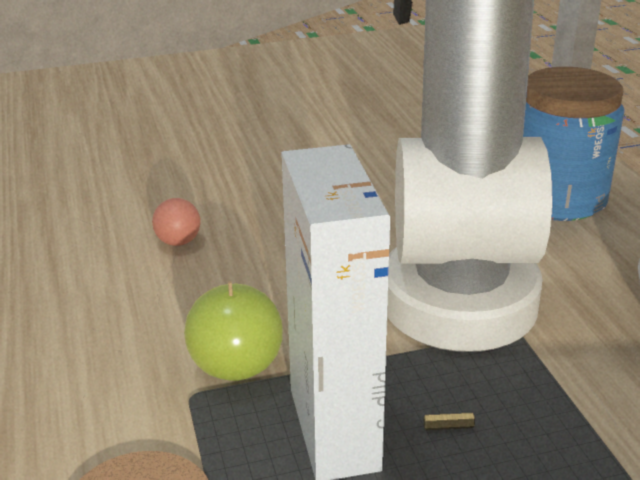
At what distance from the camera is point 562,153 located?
0.75 metres

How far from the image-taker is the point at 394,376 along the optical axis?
612 millimetres

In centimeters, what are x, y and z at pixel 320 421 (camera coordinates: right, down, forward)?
(0.0, 10.3, 50.6)

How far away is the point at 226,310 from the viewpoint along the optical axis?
1.900 ft

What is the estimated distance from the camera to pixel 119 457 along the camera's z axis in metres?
0.55

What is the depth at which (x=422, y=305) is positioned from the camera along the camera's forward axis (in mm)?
624

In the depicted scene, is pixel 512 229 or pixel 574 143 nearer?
pixel 512 229

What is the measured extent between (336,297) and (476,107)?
0.18 m

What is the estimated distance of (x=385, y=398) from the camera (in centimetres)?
59.3

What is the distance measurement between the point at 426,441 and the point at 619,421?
0.418 feet

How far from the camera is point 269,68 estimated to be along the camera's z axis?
110.9 centimetres

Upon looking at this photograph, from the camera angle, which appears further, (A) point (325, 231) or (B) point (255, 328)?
(B) point (255, 328)

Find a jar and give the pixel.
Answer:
(576, 135)

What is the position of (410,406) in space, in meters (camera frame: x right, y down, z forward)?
(0.059, 0.109, 0.586)

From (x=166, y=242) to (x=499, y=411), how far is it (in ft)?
1.04

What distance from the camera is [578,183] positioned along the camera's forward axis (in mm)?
762

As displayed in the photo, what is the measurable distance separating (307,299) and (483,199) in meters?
0.17

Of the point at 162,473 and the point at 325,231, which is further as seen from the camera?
the point at 162,473
